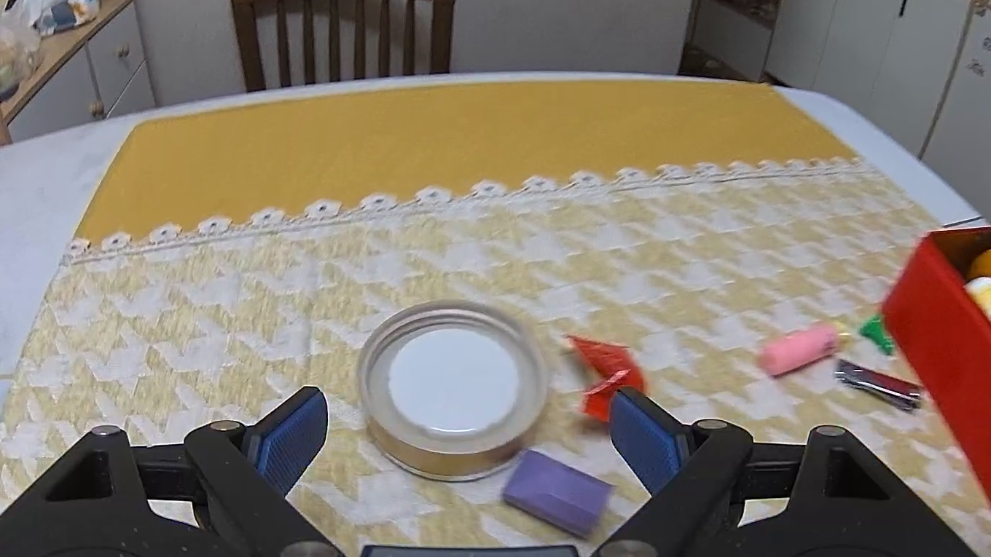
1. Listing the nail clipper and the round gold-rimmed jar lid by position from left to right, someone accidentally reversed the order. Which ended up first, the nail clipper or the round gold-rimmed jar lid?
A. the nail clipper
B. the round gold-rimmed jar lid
A
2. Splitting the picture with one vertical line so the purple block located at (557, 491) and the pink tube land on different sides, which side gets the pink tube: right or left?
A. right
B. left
A
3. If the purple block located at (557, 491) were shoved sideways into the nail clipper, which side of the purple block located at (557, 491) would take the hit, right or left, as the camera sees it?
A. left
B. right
B
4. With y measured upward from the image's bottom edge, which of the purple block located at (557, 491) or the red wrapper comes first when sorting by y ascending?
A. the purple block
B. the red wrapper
A
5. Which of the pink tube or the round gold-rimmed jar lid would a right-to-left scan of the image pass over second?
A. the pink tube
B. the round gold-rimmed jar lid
B
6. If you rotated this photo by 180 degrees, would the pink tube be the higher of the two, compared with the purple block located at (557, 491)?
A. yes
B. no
B
